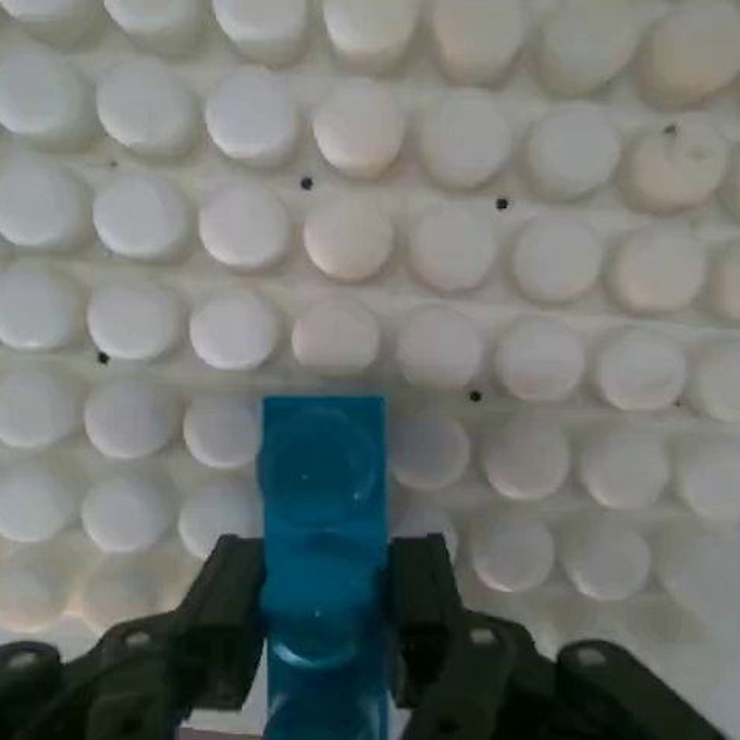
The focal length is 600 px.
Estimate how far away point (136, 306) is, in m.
0.181
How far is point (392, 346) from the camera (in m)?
0.185
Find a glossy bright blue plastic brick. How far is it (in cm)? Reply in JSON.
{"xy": [322, 524], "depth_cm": 12.8}
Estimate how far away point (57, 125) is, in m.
0.174
